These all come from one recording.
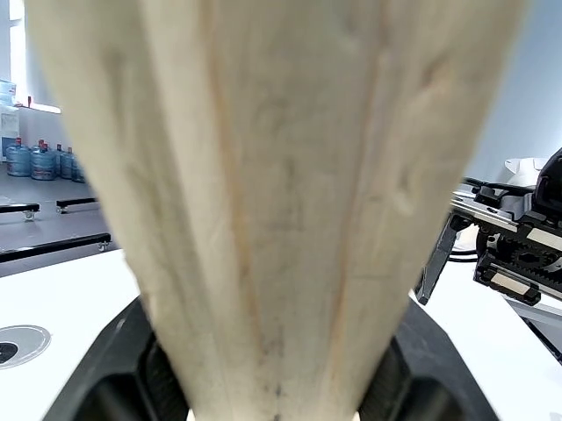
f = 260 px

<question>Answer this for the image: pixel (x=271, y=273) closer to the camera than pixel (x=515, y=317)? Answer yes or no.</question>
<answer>Yes.</answer>
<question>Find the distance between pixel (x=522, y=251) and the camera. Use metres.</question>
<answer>0.155 m.</answer>
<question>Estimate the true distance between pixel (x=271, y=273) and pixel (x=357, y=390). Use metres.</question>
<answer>0.039 m.</answer>
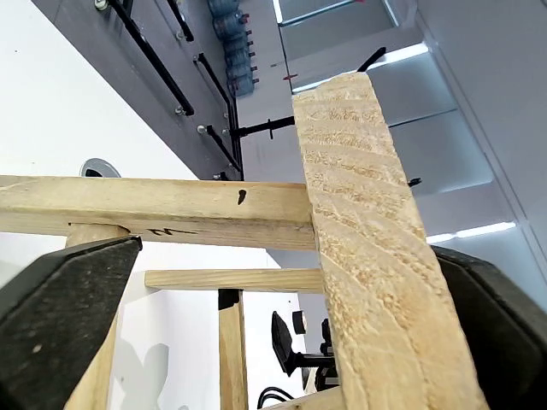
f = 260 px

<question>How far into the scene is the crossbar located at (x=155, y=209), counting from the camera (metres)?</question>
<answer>0.092 m.</answer>
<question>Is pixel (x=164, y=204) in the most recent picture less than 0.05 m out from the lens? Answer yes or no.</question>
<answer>No.</answer>
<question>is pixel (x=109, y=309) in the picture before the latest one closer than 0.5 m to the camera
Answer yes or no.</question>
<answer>Yes.</answer>
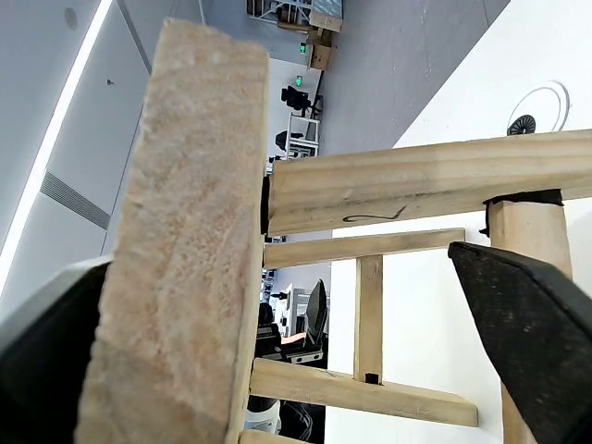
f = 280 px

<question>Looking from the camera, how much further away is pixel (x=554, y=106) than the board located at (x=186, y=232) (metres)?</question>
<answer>0.148 m.</answer>
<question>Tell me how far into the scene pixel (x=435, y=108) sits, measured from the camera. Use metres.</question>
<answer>0.367 m.</answer>
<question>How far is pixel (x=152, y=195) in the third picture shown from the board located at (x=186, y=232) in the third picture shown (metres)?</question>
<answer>0.012 m.</answer>
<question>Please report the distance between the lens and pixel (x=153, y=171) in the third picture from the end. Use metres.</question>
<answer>0.078 m.</answer>
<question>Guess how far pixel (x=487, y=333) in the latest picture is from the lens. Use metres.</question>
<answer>0.081 m.</answer>
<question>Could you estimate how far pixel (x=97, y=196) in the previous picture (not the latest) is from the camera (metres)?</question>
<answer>0.097 m.</answer>
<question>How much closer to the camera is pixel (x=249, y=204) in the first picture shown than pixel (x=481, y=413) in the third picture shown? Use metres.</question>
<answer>0.180 m.</answer>
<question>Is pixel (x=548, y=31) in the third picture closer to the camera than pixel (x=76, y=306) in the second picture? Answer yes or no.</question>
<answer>No.</answer>
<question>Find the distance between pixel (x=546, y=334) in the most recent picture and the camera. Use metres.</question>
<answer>0.061 m.</answer>
